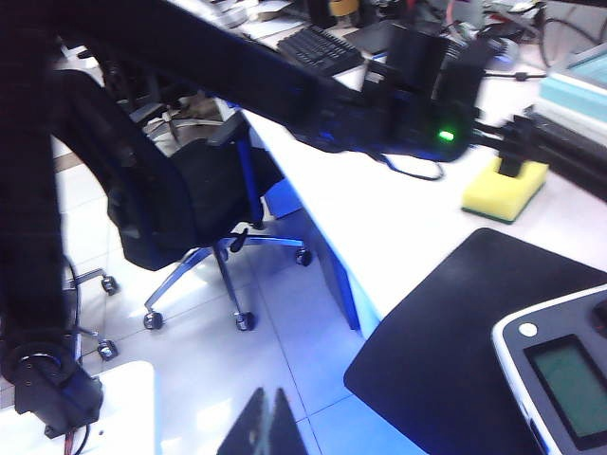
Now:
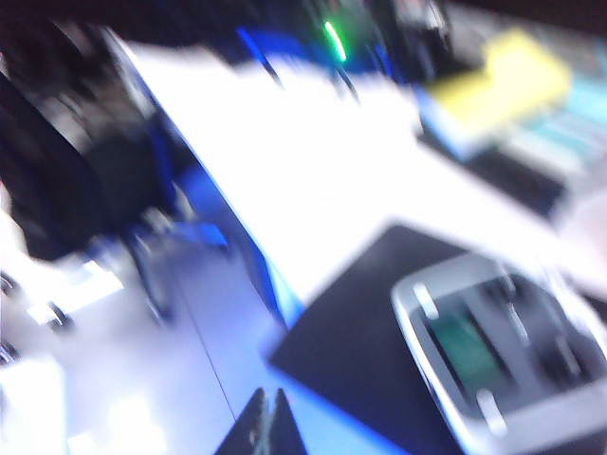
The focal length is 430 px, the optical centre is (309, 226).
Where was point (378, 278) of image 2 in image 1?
[469, 295]
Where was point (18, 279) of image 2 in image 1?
[117, 277]
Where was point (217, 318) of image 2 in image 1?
[296, 325]
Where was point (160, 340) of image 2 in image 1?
[242, 344]
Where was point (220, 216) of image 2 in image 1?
[300, 224]
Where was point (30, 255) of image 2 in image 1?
[129, 258]
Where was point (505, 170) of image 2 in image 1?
out of view
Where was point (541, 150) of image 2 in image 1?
out of view
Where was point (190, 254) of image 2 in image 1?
[271, 260]
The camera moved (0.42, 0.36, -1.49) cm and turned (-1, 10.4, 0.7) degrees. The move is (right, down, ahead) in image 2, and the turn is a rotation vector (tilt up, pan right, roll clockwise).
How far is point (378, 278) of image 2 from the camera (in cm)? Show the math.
In image 1: (469, 295)
Lens distortion: small
Corrected for the turn = (469, 295) rotated by (1, -10.4, -0.7) degrees = (385, 283)
Disparity in x = 385 - 378 = 7 px, too small to triangulate
Depth by eye: about 51.1 cm
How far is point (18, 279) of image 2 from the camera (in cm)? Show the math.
In image 1: (117, 277)
Lens distortion: small
Corrected for the turn = (117, 277) rotated by (1, -10.4, -0.7) degrees = (15, 278)
Disparity in x = 15 - 18 = -3 px, too small to triangulate
Depth by eye: about 174.2 cm
